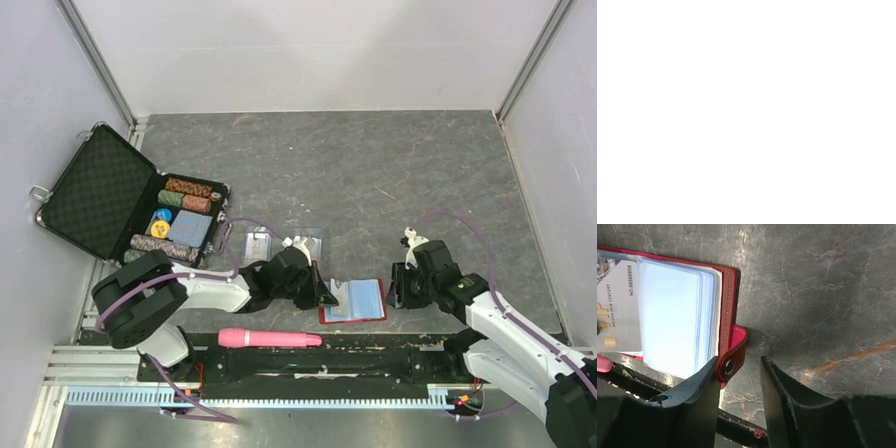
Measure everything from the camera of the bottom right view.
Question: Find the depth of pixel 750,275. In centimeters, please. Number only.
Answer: 13.7

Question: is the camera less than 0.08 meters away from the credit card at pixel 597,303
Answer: No

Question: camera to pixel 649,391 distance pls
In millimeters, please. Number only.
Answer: 233

